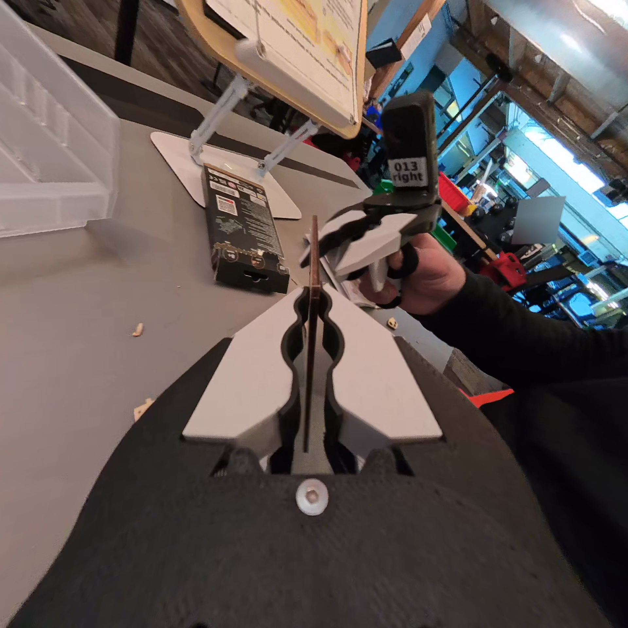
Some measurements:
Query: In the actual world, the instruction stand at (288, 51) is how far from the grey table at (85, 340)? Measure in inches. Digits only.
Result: 14.7
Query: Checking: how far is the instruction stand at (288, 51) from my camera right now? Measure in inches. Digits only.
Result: 12.2
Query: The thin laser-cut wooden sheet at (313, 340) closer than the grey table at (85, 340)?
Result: Yes.
